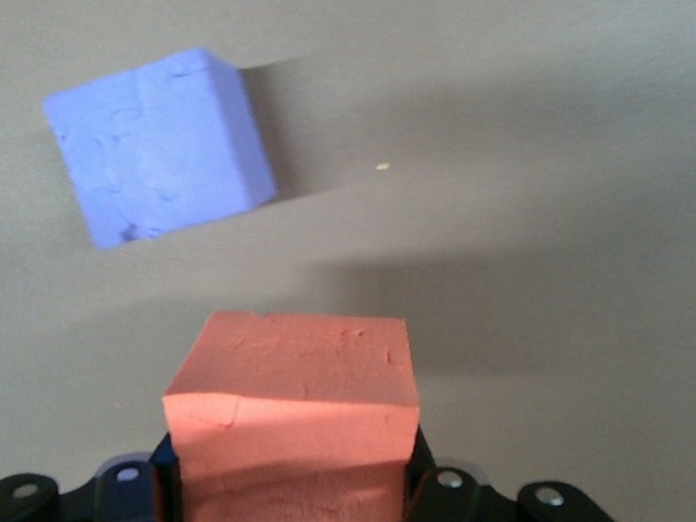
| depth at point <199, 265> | 0.256 m |
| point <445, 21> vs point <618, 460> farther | point <618, 460> |
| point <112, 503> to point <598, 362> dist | 0.232 m |
